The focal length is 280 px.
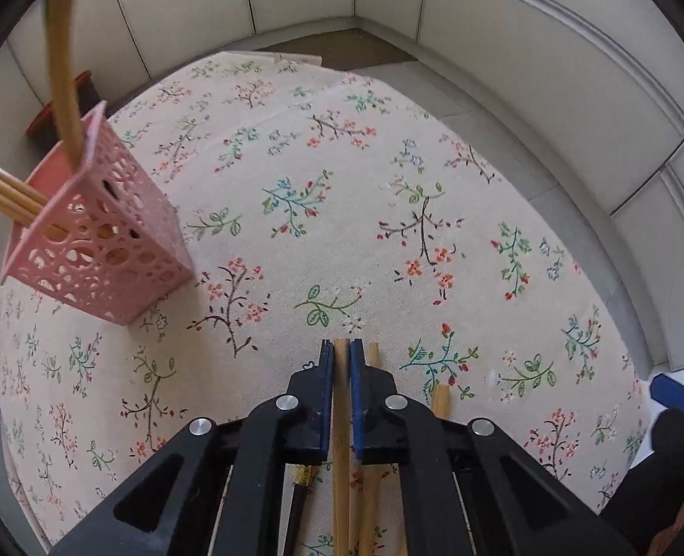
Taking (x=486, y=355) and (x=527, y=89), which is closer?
(x=486, y=355)

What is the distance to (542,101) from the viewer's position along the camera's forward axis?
0.409m

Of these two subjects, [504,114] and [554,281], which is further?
[504,114]

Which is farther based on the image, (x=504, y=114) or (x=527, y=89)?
(x=504, y=114)

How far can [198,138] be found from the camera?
0.667ft

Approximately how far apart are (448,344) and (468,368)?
0.018m

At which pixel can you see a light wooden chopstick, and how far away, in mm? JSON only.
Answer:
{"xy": [341, 482], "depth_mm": 108}

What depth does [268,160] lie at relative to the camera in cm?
18.7

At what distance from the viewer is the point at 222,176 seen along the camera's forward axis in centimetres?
18.4

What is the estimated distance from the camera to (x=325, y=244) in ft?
0.528

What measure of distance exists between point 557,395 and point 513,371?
0.138 ft

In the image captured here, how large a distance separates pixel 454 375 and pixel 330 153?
16.6cm

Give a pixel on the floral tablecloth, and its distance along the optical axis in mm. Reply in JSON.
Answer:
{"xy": [344, 188], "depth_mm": 175}

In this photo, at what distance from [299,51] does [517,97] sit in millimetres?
730

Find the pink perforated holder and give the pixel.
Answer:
(104, 242)

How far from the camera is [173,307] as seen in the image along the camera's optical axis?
0.486 ft

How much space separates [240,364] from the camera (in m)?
0.137

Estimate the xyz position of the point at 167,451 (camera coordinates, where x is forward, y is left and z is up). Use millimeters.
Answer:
(52, 46, -45)

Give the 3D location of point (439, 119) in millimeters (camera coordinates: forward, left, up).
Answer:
(586, -244, 398)

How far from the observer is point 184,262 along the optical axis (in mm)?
147
